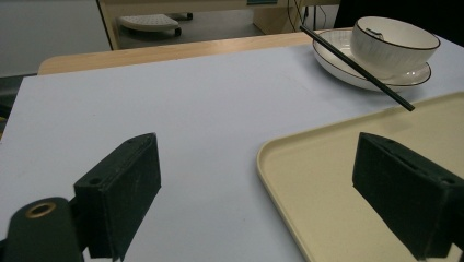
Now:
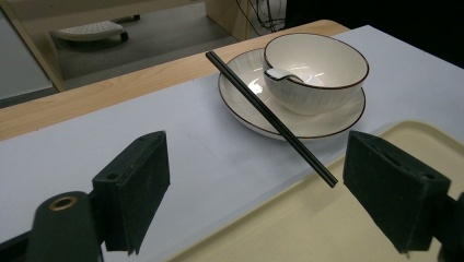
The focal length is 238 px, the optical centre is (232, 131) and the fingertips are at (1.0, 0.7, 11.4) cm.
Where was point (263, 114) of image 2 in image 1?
[352, 66]
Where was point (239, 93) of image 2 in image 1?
[330, 53]
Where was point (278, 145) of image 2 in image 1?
[358, 94]
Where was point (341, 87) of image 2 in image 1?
[420, 49]
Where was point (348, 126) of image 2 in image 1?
[418, 82]
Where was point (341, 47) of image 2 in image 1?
[415, 28]
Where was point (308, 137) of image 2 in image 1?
[387, 83]
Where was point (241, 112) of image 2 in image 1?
[334, 63]
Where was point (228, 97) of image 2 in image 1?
[322, 54]
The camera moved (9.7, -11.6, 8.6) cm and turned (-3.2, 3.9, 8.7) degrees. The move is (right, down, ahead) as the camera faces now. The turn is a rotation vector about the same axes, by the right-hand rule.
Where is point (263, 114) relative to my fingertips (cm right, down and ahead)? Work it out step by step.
In image 1: (352, 66)
Lens distortion: small
Without the rotation = (352, 66) rotated by (3.2, -3.9, -8.7) degrees = (322, 38)
Shift in y = 38 - 114 = -76 px
Pixels from centre = 38 - 131 = -93 px
Depth = (focal length * move down - pixels from centre * move ahead) / shift = (238 * (-11.6) - (-93) * 8.6) / (-76) = (-2760.8 - (-799.8)) / (-76) = -1961 / (-76) = 25.8 cm
Right of the camera = (x - centre x) * depth / focal length = (263 - 232) * 25.8 / 238 = 3.4 cm
Down from the camera = (y - centre y) * depth / focal length = (114 - 131) * 25.8 / 238 = -1.8 cm
Offset = (right, down, depth) - fingertips = (3.4, -1.8, 25.8) - (1.0, 0.7, 11.4) = (2.4, -2.5, 14.4) cm
Between the fingers? no
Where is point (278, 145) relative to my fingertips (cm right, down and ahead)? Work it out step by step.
In image 1: (358, 94)
Lens distortion: small
Without the rotation = (358, 94) rotated by (3.2, -3.9, -8.7) degrees = (332, 65)
Shift in y = 65 - 145 = -80 px
Pixels from centre = 65 - 131 = -66 px
Depth = (focal length * move down - pixels from centre * move ahead) / shift = (238 * (-11.6) - (-66) * 8.6) / (-80) = (-2760.8 - (-567.6)) / (-80) = -2193.2 / (-80) = 27.4 cm
Right of the camera = (x - centre x) * depth / focal length = (278 - 232) * 27.4 / 238 = 5.3 cm
Down from the camera = (y - centre y) * depth / focal length = (145 - 131) * 27.4 / 238 = 1.6 cm
Offset = (right, down, depth) - fingertips = (5.3, 1.6, 27.4) - (1.0, 0.7, 11.4) = (4.3, 0.9, 16.0) cm
Between the fingers? no
